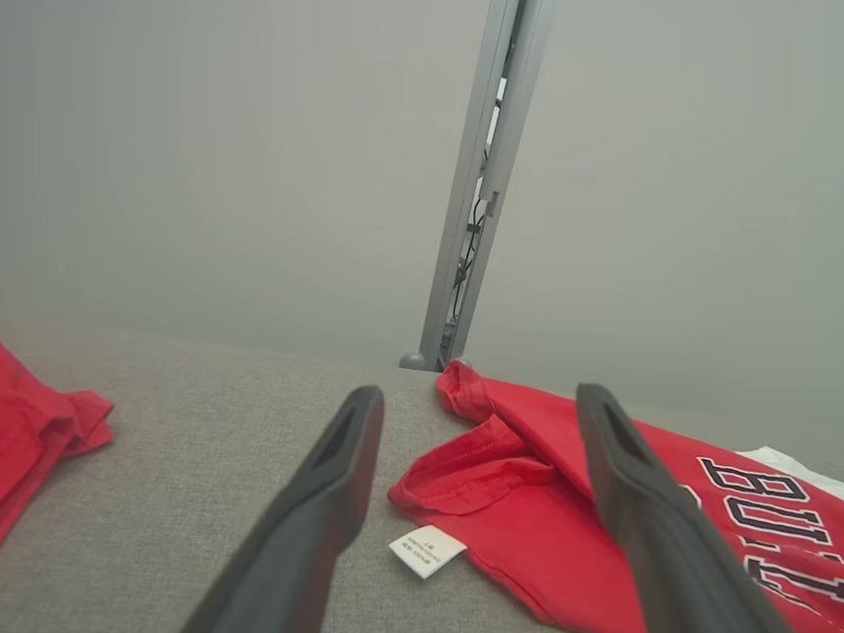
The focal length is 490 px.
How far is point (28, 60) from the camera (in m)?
0.519
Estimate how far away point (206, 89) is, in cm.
56.0
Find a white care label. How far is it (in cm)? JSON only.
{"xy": [423, 547], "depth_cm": 24.1}
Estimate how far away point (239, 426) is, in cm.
30.9
